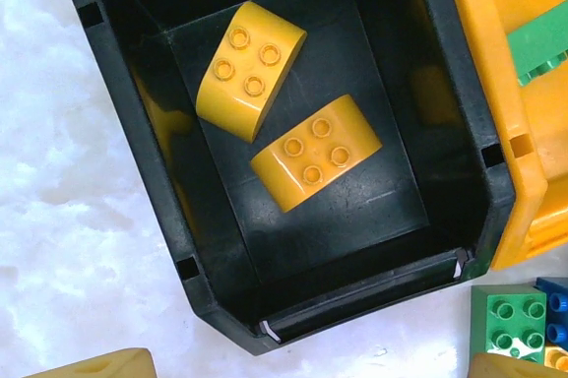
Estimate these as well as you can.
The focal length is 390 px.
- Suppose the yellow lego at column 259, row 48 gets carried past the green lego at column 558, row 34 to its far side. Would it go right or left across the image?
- Right
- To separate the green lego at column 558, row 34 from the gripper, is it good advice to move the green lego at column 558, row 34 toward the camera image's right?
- Yes
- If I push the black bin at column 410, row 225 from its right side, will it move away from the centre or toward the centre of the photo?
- Toward the centre
